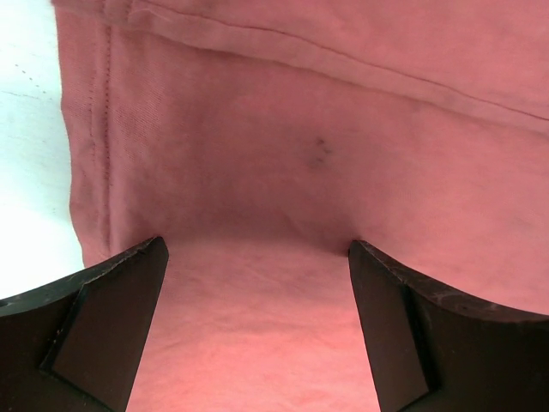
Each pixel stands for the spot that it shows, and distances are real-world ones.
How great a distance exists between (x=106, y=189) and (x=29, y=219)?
2.05 inches

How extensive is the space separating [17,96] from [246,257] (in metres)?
0.113

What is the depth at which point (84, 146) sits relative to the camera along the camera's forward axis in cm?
13.4

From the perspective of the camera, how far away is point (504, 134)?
4.72 inches

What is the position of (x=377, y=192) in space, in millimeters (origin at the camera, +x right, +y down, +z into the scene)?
(44, -7, 136)

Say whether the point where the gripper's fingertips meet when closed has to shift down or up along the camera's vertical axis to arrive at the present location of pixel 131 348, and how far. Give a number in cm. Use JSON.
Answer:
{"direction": "down", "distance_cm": 3.2}

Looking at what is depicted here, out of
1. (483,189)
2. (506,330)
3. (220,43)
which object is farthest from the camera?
(483,189)

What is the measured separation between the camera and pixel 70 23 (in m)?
0.114

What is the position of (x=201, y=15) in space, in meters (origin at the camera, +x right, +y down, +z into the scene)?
(-0.021, -0.061, 0.105)

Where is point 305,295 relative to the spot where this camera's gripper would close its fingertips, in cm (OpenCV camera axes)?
(2.4, 2.7, 1.9)

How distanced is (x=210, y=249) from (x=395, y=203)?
8.3 centimetres

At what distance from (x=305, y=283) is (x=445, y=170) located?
0.262ft

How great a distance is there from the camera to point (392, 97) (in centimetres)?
11.6

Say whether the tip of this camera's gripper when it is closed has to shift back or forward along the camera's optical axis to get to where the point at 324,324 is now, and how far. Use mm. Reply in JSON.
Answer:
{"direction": "forward", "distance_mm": 29}

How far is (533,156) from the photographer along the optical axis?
0.123 meters

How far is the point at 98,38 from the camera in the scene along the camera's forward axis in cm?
11.6

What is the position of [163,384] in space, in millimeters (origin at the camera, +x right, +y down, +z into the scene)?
(-67, 111, 213)

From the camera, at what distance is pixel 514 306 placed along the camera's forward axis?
162 mm

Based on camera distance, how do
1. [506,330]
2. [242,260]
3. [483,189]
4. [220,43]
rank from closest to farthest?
[506,330] < [220,43] < [483,189] < [242,260]

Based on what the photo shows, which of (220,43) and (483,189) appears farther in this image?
(483,189)

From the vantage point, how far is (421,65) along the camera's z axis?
109mm

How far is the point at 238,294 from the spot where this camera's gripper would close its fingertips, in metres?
0.036

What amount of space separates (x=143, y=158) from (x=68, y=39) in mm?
47

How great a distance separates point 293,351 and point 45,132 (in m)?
0.164

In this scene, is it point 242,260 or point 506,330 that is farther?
point 242,260

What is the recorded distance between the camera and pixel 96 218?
0.147m

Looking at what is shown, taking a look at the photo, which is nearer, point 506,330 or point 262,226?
point 506,330
